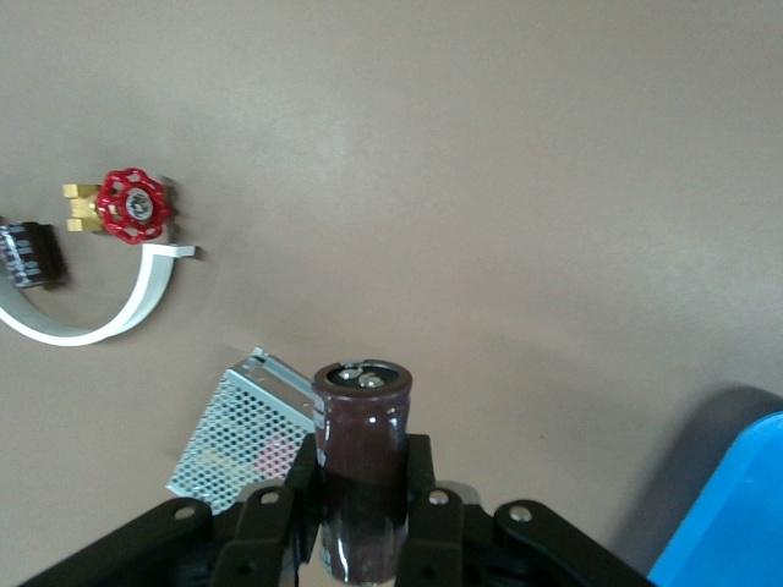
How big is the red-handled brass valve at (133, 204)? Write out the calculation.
Actual size ≈ 4.7 cm
Edge pixels: (118, 237), (147, 175)
Size in the image = √((147 − 118)² + (237 − 175)²) = 68 px
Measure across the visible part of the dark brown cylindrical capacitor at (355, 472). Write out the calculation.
Actual size ≈ 2.4 cm
Edge pixels: (323, 472), (404, 472)
Size in the image = 404 − 323 = 81 px
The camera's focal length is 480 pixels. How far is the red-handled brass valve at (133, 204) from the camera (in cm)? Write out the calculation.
Depth = focal length × actual size ÷ size in the image = 480 × 4.7 ÷ 68 = 33.2 cm
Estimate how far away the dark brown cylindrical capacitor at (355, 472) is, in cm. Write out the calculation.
Depth = focal length × actual size ÷ size in the image = 480 × 2.4 ÷ 81 = 14.2 cm
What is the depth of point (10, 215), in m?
0.37
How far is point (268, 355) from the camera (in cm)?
35.6
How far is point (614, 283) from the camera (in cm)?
31.2
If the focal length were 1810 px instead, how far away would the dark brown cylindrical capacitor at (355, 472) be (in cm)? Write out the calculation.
Depth = focal length × actual size ÷ size in the image = 1810 × 2.4 ÷ 81 = 53.6 cm
